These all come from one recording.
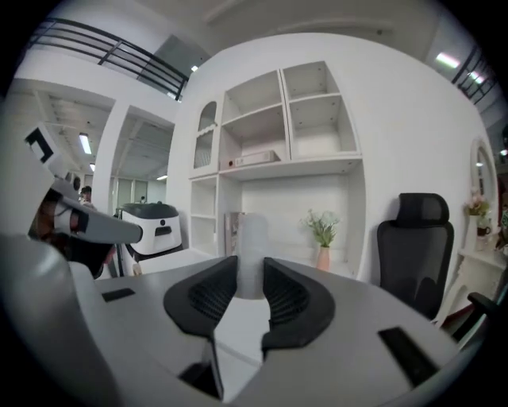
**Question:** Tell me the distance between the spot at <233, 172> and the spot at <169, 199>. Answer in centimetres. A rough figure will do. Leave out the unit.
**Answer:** 131

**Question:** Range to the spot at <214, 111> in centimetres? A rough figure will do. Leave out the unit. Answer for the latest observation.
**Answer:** 74

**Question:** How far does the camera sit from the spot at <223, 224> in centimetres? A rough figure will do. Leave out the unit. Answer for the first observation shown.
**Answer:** 71

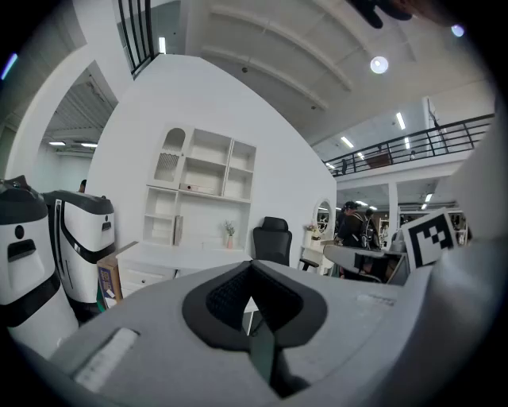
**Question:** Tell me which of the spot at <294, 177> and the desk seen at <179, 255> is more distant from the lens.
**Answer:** spot at <294, 177>

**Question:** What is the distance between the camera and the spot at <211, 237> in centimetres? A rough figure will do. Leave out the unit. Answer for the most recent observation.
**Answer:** 128

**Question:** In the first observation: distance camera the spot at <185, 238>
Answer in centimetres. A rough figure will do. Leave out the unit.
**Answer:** 121

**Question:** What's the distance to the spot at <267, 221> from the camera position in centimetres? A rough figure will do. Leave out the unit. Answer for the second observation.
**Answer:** 146

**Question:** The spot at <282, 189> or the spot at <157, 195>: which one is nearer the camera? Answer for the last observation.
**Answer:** spot at <157, 195>

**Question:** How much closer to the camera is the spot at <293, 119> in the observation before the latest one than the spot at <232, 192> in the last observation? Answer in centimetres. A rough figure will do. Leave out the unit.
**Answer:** 83

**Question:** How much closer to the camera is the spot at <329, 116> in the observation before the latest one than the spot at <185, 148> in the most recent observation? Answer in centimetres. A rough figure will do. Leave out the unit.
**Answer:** 44

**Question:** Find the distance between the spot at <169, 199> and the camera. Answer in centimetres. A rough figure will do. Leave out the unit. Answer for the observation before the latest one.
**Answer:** 144

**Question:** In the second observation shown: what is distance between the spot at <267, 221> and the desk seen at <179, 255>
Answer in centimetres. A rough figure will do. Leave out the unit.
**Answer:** 102

